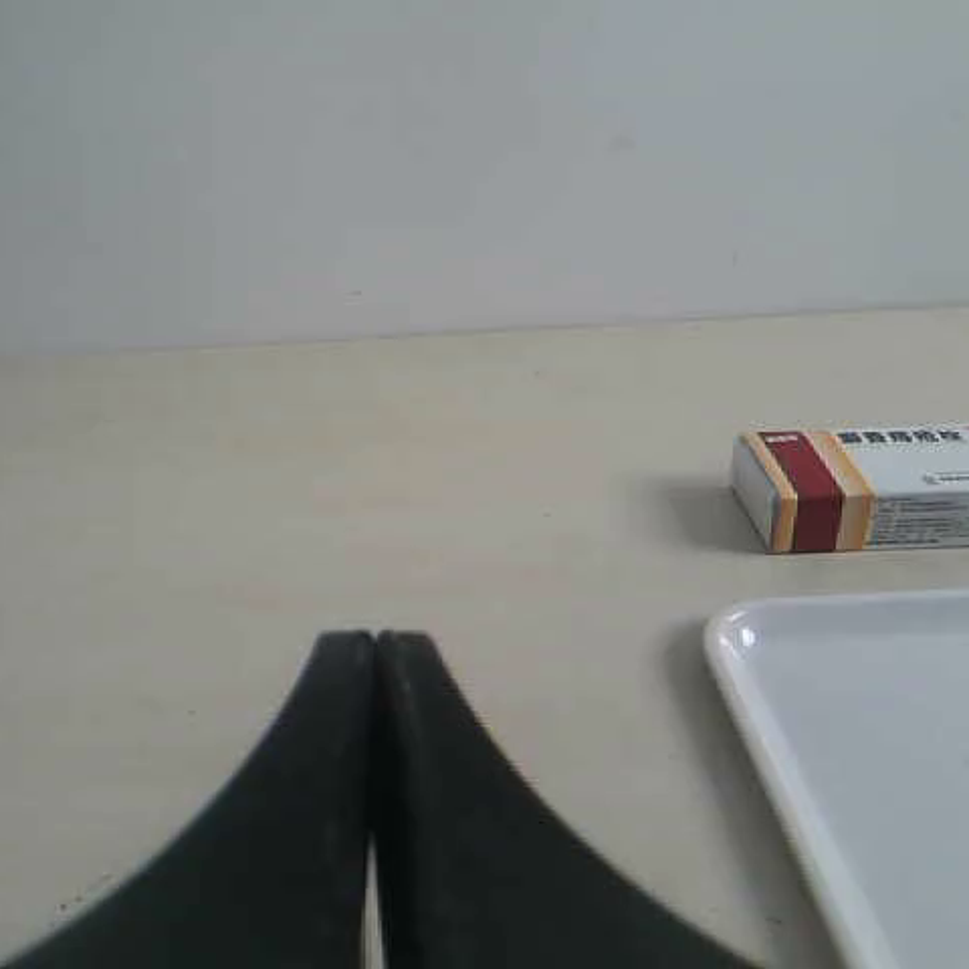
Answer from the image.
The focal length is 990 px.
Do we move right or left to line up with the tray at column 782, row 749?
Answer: right
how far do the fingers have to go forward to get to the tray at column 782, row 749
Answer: 0.190 metres
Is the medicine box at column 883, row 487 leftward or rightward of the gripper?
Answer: right
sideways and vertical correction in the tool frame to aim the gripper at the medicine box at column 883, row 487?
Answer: right 0.220 metres, down 0.101 metres
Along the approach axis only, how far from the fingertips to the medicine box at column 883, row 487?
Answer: 0.301 metres
